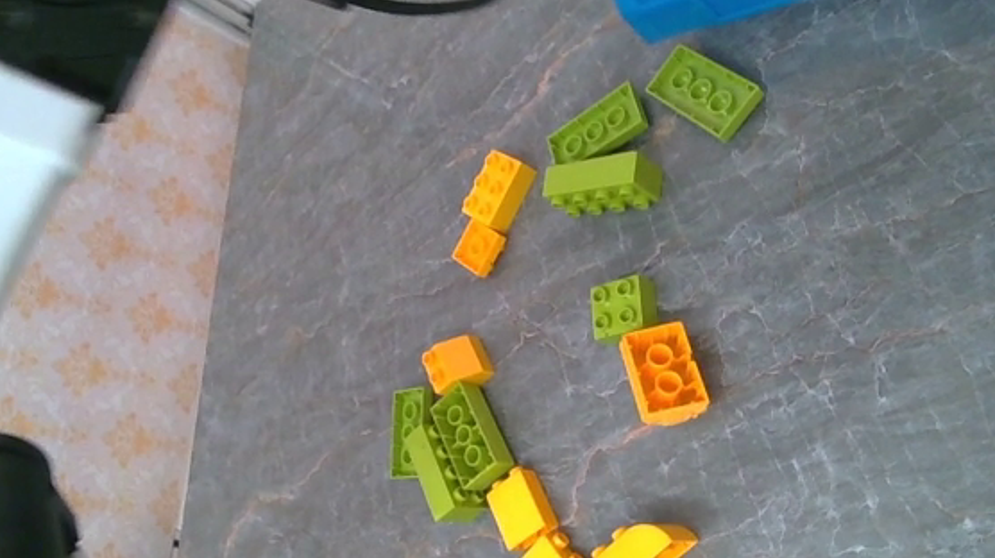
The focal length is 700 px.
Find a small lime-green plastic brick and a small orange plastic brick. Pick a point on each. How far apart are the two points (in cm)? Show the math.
Small lime-green plastic brick: at (623, 181), depth ≈ 39.1 cm
Small orange plastic brick: at (670, 392), depth ≈ 35.9 cm
Gap in the image plane ≈ 11.8 cm
Depth gap = 39.1 - 35.9 = 3.2 cm
Total distance = √(gap in the image plane² + depth gap²) = √(11.8² + 3.2²) = 12.2 cm
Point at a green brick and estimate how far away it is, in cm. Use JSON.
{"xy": [695, 86], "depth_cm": 39.4}
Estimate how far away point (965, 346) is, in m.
0.29
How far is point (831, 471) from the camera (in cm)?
32.1
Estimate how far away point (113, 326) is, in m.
0.78
